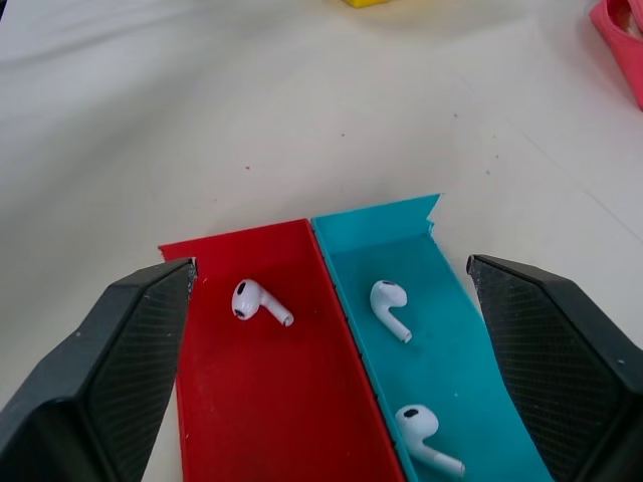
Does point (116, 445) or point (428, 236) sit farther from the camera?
point (428, 236)
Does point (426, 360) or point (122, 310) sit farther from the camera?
point (426, 360)
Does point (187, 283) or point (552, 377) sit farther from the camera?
point (187, 283)
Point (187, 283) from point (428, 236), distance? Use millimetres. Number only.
175
